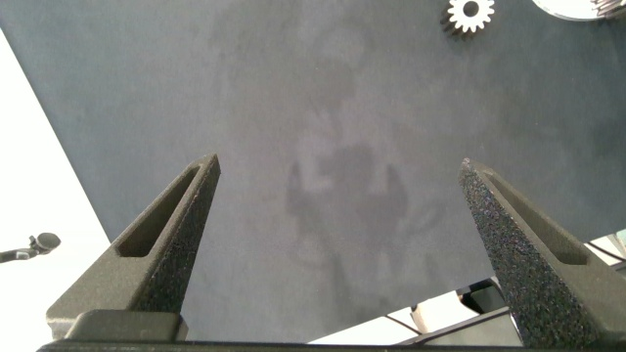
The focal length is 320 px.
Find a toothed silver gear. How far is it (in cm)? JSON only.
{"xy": [466, 22], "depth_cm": 30.2}
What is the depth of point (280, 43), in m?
0.338
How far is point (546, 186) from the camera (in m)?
0.337
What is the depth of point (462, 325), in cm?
39.4
